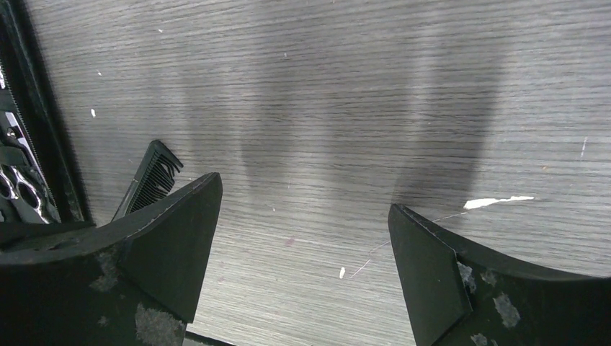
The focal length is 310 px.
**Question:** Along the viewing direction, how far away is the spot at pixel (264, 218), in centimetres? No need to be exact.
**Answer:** I'd say 19 cm.

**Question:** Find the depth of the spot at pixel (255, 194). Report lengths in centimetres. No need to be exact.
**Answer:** Depth: 18 cm.

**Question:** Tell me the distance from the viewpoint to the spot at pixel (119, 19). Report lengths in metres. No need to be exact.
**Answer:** Depth: 0.16 m.

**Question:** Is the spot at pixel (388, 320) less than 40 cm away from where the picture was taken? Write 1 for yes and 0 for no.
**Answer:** 1

